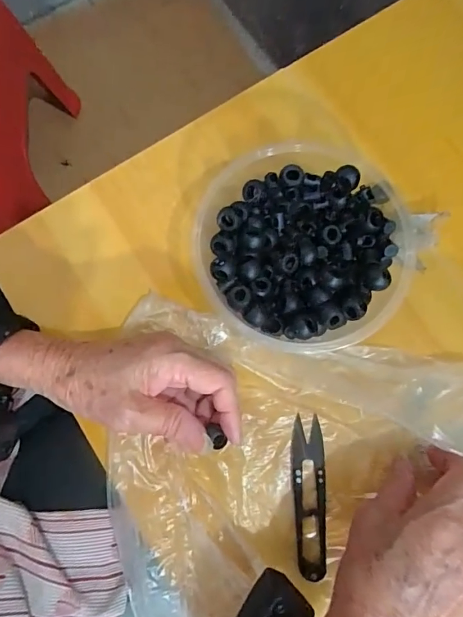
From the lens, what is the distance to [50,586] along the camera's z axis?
0.30 metres

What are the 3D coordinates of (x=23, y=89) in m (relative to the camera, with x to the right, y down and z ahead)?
(-0.364, -0.384, 0.744)

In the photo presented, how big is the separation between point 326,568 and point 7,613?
20.7 centimetres

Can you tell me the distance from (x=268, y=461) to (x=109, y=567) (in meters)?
0.15

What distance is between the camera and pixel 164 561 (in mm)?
277

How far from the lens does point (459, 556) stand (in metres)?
0.22

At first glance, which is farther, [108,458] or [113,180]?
[113,180]

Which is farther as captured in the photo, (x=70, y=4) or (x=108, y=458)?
(x=70, y=4)

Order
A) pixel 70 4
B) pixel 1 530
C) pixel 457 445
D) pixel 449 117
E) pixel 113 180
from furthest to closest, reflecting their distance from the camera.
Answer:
pixel 70 4, pixel 449 117, pixel 113 180, pixel 1 530, pixel 457 445

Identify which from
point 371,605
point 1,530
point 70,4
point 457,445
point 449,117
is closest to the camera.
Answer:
point 371,605

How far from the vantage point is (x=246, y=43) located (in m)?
0.96

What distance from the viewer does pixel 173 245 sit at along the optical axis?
33.9 cm

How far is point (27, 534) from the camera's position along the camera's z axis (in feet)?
0.99

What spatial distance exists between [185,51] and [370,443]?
1.04 metres

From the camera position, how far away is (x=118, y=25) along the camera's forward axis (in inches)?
40.05

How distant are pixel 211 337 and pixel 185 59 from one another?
95.7cm

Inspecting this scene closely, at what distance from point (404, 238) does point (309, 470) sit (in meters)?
0.18

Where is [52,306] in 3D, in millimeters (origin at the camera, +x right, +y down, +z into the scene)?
(-139, -2, 329)

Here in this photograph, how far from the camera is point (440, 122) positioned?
48.6 centimetres

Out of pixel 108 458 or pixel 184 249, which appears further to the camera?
pixel 184 249

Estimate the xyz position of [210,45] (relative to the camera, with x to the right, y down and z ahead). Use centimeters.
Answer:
(-5.0, -62.3, 100.5)

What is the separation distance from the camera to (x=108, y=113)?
3.389ft

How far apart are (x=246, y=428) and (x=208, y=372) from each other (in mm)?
65
